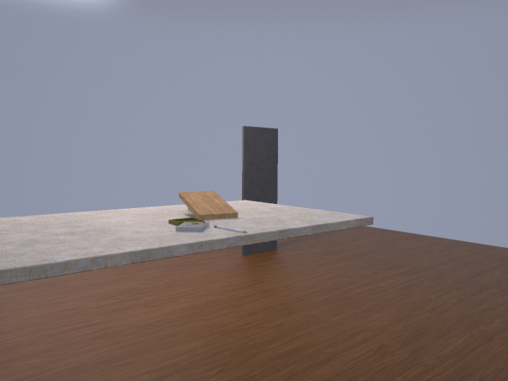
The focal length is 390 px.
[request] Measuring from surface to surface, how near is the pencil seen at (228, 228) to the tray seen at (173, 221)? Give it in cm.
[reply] 8.8 cm
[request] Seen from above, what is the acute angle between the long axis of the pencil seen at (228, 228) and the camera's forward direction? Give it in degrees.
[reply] 46 degrees
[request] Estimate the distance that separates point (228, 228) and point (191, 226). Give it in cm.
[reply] 10.9 cm
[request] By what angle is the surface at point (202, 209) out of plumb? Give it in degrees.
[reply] 76 degrees
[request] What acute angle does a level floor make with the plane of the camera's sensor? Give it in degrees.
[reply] 86 degrees
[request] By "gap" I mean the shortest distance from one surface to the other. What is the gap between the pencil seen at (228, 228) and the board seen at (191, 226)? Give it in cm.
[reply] 2.0 cm
